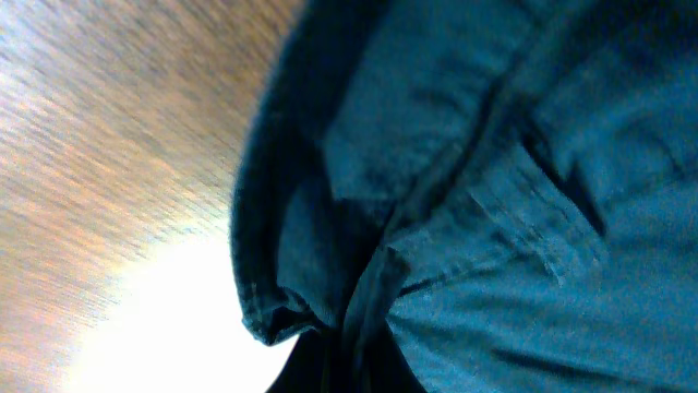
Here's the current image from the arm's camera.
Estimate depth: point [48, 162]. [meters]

0.067 m

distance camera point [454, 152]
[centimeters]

7.6 cm

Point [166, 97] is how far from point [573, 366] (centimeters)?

15.7 cm

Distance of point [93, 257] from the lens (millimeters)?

83 mm

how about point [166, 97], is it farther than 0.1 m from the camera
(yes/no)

no

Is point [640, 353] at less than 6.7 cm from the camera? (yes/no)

no

